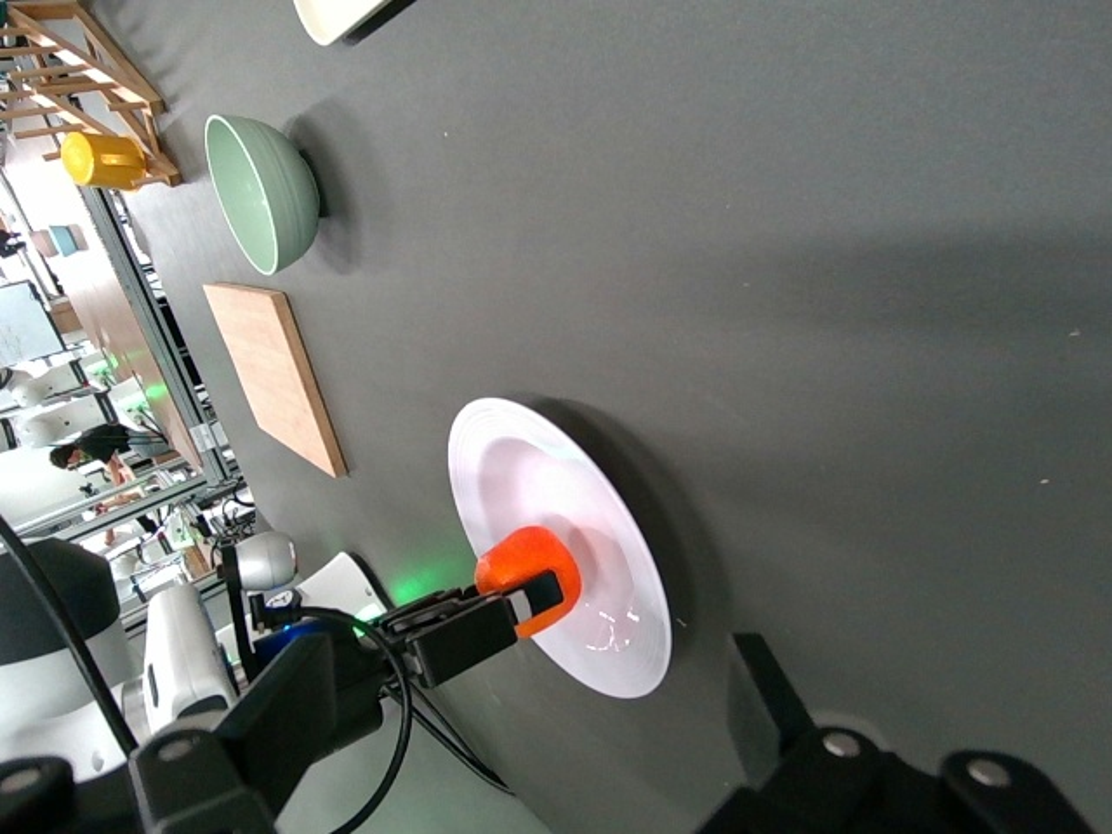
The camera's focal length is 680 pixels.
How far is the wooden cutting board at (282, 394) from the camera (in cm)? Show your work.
True size ≈ 24.3 cm
Opposite edges: (243, 286), (306, 459)
Size in pixels = sqrt((306 - 243)^2 + (459 - 286)^2) = 184 px
Depth = focal length * true size / size in pixels = 680 * 24.3 / 184 = 89.8 cm
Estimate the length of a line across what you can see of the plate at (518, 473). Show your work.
True size ≈ 21.3 cm
Opposite edges: (466, 405), (656, 686)
Size in pixels = sqrt((656 - 466)^2 + (686 - 405)^2) = 339 px
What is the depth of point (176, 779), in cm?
10.0
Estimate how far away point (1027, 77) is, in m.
0.189
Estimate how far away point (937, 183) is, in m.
0.217
